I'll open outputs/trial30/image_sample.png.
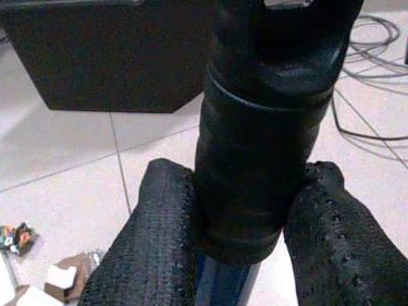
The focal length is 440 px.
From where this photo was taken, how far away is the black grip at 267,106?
7.2 centimetres
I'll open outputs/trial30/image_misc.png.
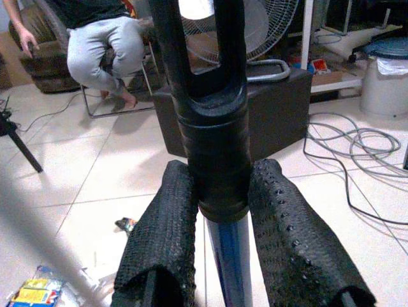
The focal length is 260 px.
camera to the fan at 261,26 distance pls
85.7 centimetres
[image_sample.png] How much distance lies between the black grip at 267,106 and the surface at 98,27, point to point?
93.0 centimetres
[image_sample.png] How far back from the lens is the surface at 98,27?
93.3 centimetres
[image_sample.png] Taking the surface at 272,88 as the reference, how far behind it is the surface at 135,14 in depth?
81.5 centimetres
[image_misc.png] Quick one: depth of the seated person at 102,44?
134.4 centimetres
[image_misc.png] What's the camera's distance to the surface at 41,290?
70.9 centimetres
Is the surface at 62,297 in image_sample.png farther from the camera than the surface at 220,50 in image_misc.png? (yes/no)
yes
